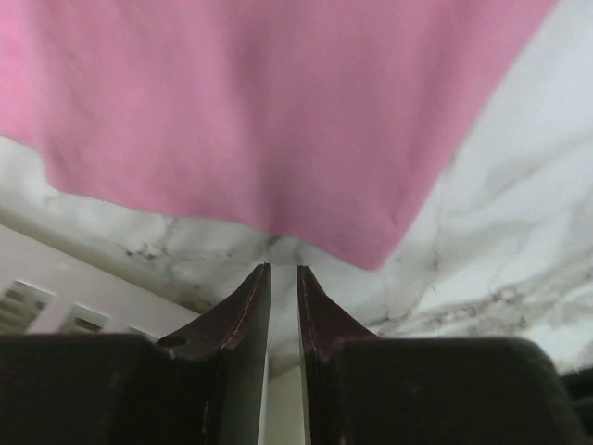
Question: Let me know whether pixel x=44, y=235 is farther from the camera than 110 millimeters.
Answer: yes

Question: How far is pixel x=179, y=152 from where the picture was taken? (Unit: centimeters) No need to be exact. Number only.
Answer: 12

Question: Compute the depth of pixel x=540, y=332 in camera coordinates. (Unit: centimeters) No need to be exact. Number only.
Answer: 17

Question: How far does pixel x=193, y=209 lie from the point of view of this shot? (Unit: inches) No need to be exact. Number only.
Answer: 6

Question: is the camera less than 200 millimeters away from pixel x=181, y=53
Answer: yes

